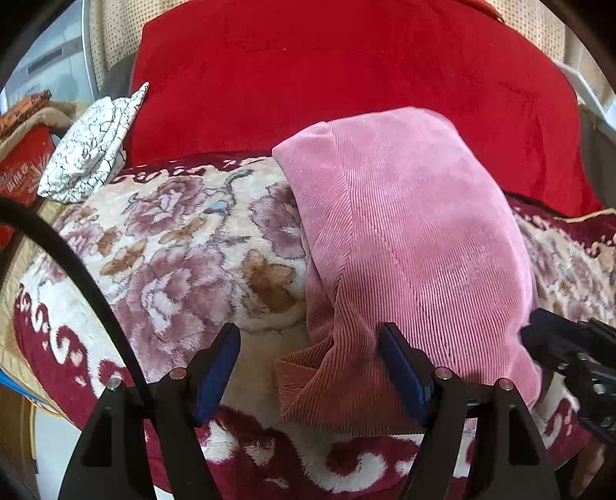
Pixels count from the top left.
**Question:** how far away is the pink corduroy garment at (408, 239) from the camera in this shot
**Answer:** approx. 13.3 cm

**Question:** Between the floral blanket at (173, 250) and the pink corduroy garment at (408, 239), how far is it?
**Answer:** approx. 21.8 cm

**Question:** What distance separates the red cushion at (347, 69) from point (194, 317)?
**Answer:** approx. 47.9 cm

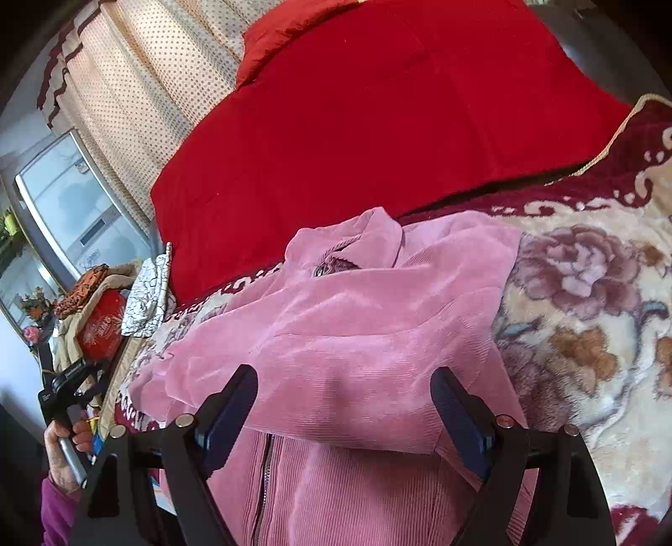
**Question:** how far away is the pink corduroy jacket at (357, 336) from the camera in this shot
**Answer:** approx. 20.3 cm

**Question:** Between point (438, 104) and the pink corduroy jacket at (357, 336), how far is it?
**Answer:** approx. 39.3 cm

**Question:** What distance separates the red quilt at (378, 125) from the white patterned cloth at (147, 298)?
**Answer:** approx. 89.2 cm

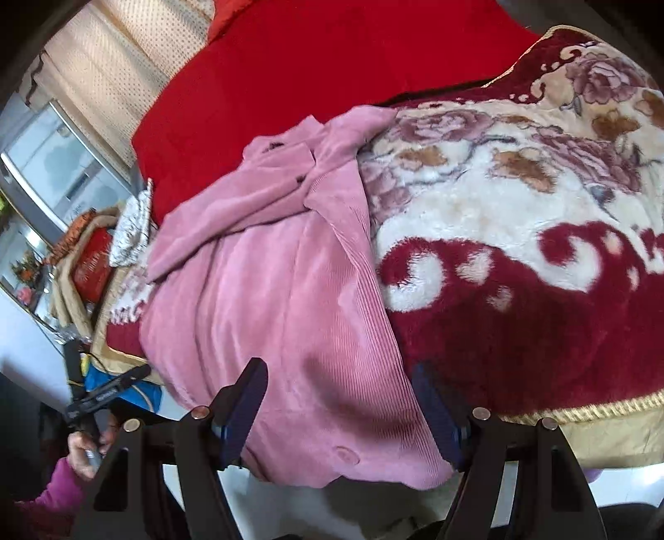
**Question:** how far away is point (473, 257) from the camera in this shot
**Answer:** approx. 12.8 cm

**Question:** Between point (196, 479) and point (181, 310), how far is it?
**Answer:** approx. 26.0 cm

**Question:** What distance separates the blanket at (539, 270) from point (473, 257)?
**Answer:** approx. 4.0 cm

